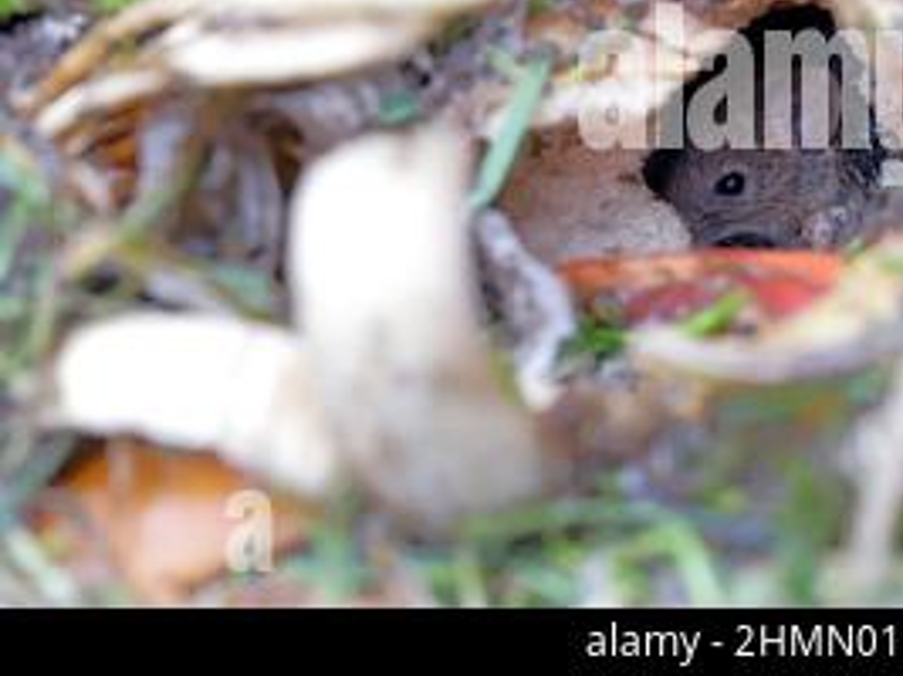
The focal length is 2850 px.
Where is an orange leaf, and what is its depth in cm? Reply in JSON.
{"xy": [705, 282], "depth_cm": 32.6}
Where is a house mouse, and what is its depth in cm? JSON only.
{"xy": [769, 177], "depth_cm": 40.5}
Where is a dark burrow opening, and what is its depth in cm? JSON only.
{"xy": [772, 140], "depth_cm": 38.6}
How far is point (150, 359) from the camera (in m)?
0.295
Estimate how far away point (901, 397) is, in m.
0.288
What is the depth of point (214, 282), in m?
0.305
